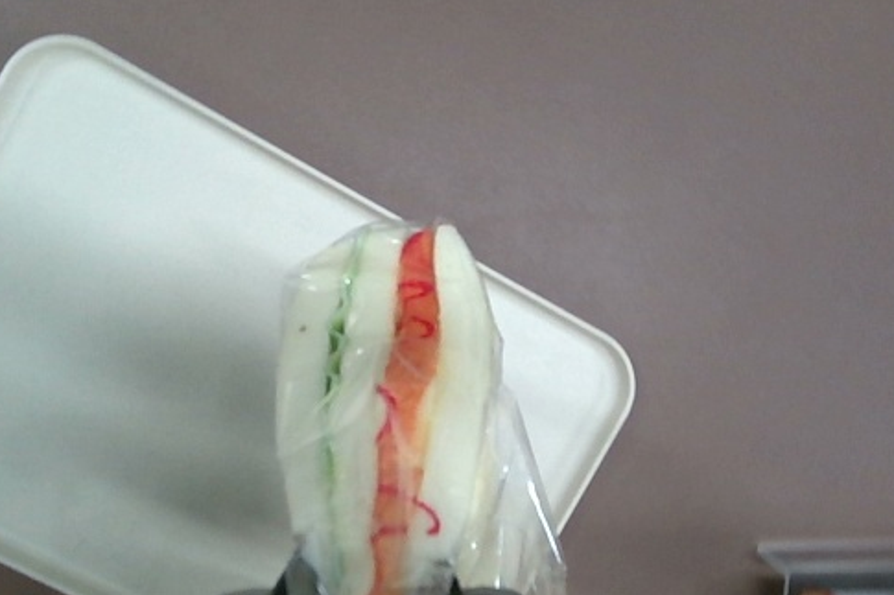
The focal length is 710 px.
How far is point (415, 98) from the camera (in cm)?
39.2
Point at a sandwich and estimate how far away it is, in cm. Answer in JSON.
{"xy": [389, 420], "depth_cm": 14.9}
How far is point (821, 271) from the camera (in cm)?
41.9
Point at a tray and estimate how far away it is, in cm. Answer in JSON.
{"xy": [67, 365], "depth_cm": 38.5}
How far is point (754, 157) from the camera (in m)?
0.411
